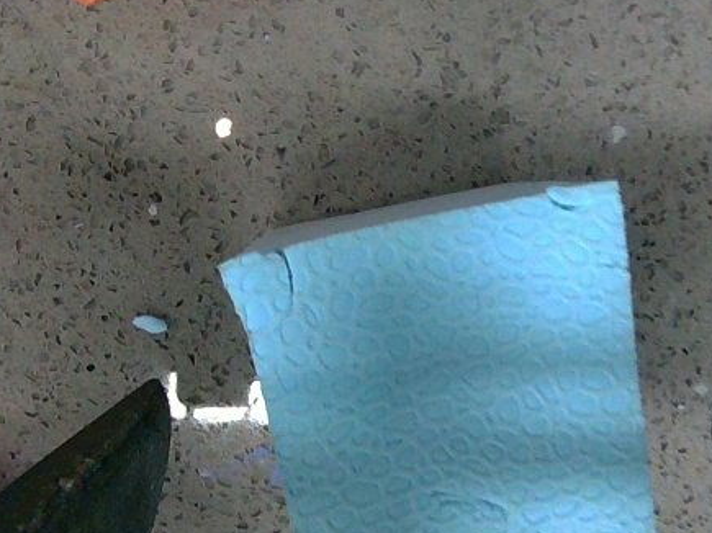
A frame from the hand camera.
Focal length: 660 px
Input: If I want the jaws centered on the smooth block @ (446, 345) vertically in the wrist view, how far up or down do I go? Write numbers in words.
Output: Up: one centimetre.
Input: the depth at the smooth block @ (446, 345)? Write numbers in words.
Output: Ten centimetres.
